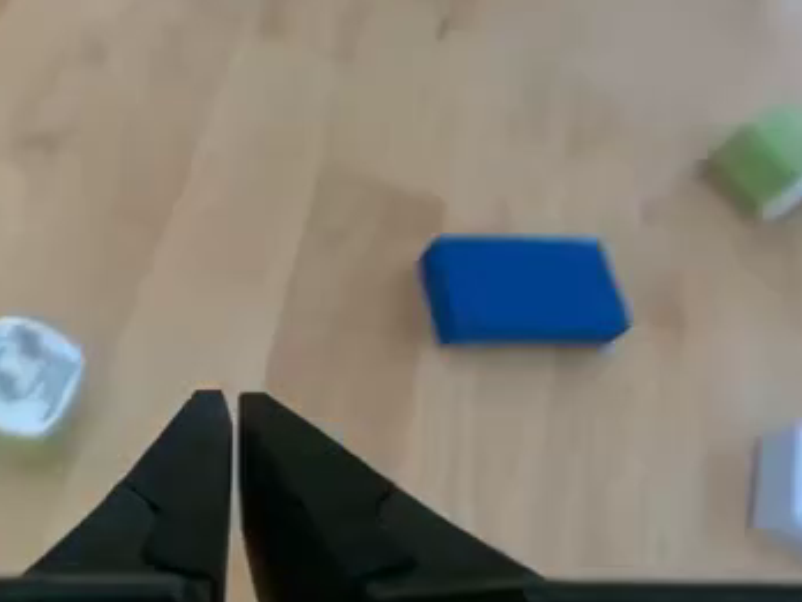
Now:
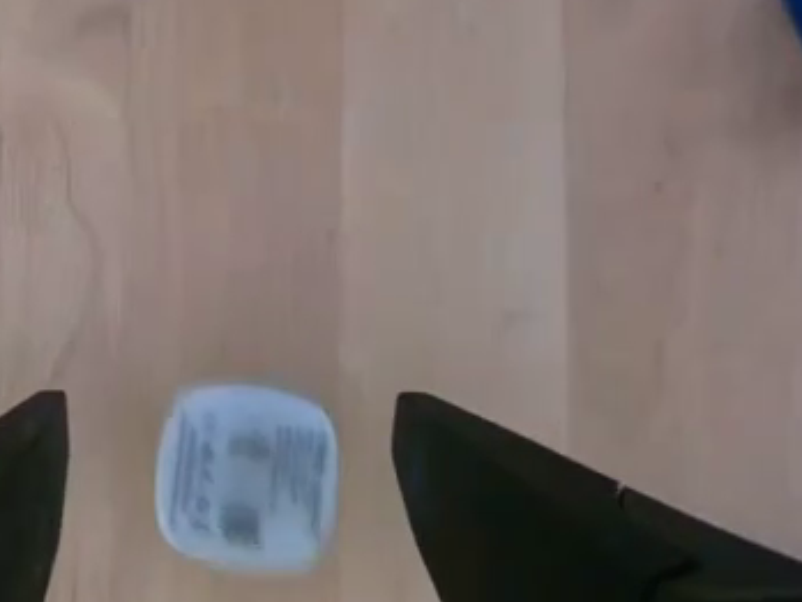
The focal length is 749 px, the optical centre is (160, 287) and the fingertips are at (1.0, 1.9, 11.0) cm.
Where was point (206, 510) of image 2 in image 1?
out of view
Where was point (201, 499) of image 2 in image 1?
out of view
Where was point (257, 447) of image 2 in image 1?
[35, 351]
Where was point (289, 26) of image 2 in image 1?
[144, 185]
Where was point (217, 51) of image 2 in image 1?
[97, 183]
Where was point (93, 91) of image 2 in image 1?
[16, 175]
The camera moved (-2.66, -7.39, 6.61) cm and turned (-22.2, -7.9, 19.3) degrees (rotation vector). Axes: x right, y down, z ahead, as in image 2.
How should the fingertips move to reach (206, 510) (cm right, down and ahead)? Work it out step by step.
In image 1: out of view, so can't triangulate
Depth ≈ 11.8 cm
Right of the camera = (x − centre x) × depth / focal length = (206 − 160) × 11.8 / 749 = 0.7 cm
Down from the camera = (y − centre y) × depth / focal length = (510 − 287) × 11.8 / 749 = 3.5 cm
Offset = (right, down, depth) − fingertips = (0.7, 3.5, 11.8) − (1.0, 1.9, 11.0) = (-0.3, 1.6, 0.8) cm
Between the fingers? no
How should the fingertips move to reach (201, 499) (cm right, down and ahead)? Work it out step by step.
In image 1: out of view, so can't triangulate
Depth ≈ 11.8 cm
Right of the camera = (x − centre x) × depth / focal length = (201 − 160) × 11.8 / 749 = 0.6 cm
Down from the camera = (y − centre y) × depth / focal length = (499 − 287) × 11.8 / 749 = 3.3 cm
Offset = (right, down, depth) − fingertips = (0.6, 3.3, 11.8) − (1.0, 1.9, 11.0) = (-0.4, 1.4, 0.8) cm
Between the fingers? maybe
